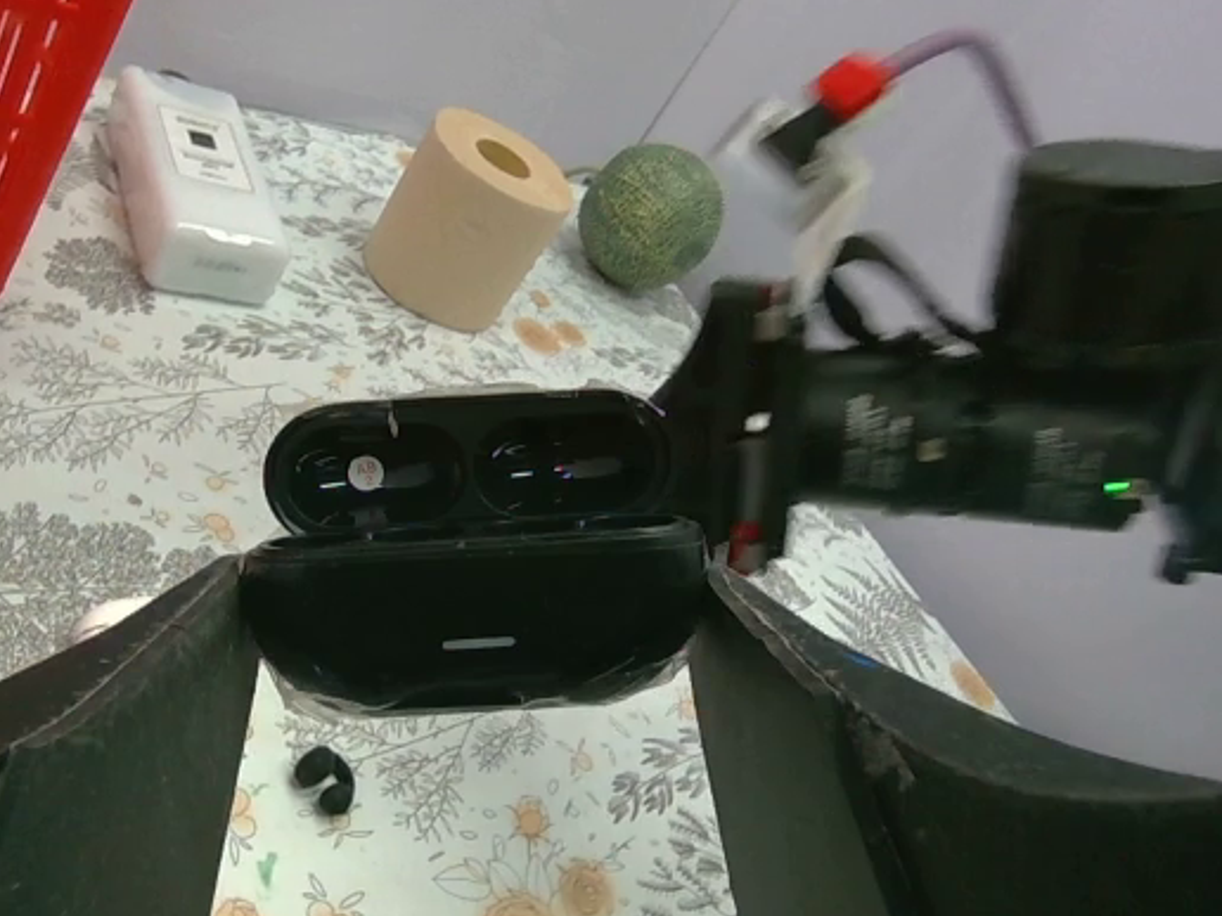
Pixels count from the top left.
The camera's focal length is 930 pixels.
Quick check: width of the black charging case at (484, 557)?
Options: 0.06 metres | 0.13 metres | 0.09 metres | 0.19 metres
0.06 metres
Give the depth of the black charging case at (484, 557) relative to the camera.
Options: 0.13 metres | 0.20 metres
0.13 metres
In this picture, how far from the camera is the black earbud at (320, 765)?
Options: 0.36 metres | 0.70 metres
0.36 metres
